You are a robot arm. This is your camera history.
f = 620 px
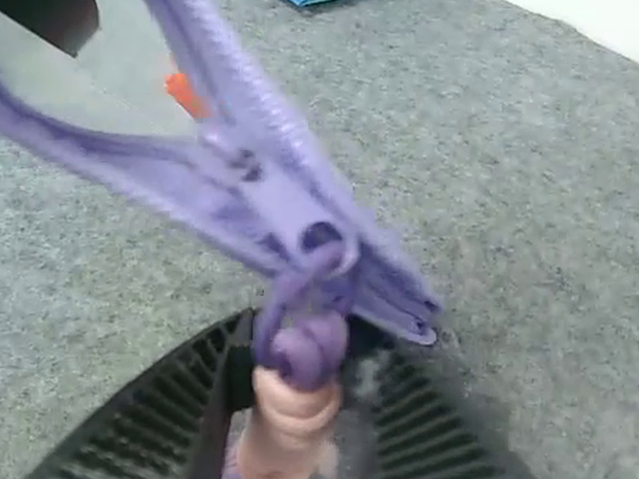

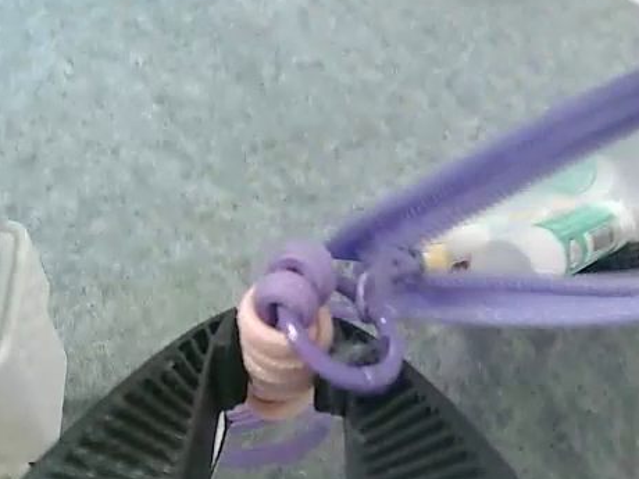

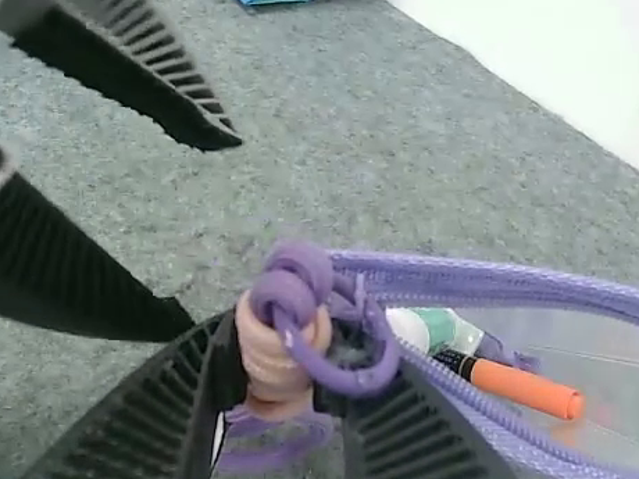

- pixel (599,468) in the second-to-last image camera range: 27 cm.
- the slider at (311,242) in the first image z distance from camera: 12 cm.
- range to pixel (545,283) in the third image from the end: 30 cm.
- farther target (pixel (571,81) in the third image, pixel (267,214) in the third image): Pixel (571,81) in the third image.
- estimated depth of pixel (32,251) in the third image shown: 12 cm.
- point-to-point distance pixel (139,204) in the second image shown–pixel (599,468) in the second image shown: 24 cm.
